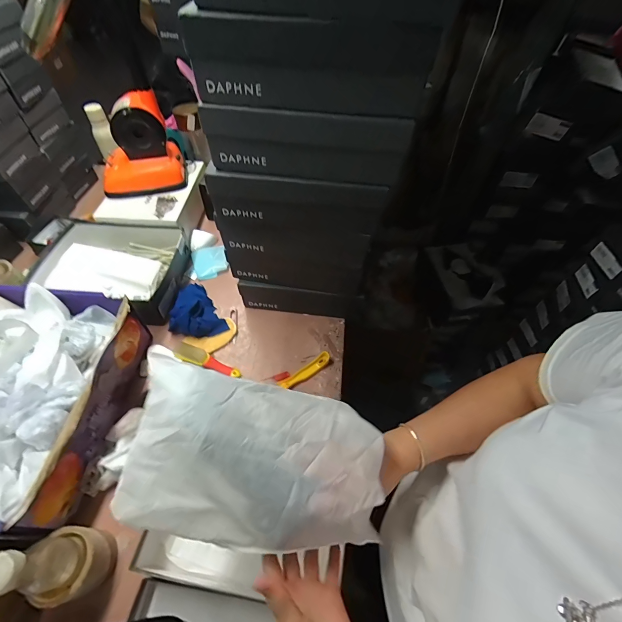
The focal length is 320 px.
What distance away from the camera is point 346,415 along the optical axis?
37.5cm

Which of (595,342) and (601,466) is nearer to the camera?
(601,466)

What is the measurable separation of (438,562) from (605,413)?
21.3 cm

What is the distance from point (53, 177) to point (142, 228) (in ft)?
1.11

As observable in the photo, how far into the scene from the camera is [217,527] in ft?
1.11

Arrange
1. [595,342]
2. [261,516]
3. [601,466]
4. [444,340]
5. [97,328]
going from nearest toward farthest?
[601,466] → [595,342] → [261,516] → [97,328] → [444,340]

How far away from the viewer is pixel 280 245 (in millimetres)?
638

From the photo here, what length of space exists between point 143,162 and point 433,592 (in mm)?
1037

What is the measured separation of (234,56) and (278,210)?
0.993 ft

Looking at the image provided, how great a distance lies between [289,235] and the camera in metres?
0.61

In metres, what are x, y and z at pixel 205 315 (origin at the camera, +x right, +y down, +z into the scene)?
(-0.250, 0.010, 0.765)

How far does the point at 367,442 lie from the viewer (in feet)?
1.14

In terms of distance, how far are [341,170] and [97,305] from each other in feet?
1.82

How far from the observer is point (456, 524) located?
0.31 meters

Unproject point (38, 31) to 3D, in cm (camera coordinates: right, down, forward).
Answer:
(-53.5, -54.9, 63.3)

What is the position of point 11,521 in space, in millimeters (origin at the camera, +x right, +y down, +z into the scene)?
(-400, 281, 429)

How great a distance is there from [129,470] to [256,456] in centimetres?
14.0

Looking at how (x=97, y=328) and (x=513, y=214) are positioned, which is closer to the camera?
(x=97, y=328)

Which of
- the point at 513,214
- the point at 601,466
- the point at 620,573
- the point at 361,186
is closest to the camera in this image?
the point at 620,573

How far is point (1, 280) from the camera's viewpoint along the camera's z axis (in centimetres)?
76.2

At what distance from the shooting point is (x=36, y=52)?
65.4cm

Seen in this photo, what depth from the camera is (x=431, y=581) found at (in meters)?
0.31

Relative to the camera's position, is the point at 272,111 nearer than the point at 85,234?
Yes
